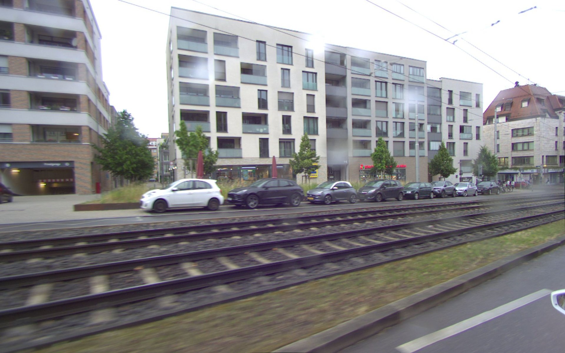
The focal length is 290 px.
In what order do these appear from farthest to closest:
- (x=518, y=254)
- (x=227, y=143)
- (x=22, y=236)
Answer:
(x=227, y=143) > (x=22, y=236) > (x=518, y=254)

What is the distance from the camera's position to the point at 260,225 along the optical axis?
31.7 ft

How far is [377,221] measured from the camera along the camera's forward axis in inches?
399

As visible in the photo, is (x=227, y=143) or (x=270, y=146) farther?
(x=227, y=143)

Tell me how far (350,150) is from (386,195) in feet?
67.9

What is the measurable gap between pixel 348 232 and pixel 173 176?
1259 inches

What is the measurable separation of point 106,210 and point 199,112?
25154mm

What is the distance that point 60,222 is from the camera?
9735 mm

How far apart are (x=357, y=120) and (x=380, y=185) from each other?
25.2 meters

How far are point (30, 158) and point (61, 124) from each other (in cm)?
433

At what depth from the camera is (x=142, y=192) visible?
13.2 m

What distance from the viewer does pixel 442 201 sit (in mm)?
18792

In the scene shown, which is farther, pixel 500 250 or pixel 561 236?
pixel 561 236

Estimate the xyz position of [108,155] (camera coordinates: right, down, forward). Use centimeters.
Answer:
(-1826, -229, 3002)

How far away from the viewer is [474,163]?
4335 cm

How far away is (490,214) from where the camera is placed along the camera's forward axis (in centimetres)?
1304

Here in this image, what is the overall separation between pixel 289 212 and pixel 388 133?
37.1 meters

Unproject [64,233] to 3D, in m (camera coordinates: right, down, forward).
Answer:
(-5.72, 1.37, 7.54)

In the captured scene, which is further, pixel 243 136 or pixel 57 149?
pixel 243 136

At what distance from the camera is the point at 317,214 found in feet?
37.2

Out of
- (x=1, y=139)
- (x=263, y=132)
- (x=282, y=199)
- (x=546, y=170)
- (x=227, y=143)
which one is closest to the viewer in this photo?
(x=282, y=199)

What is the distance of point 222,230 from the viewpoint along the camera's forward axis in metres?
8.80

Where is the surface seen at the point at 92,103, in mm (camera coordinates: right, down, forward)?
(-21070, -7907, 31766)
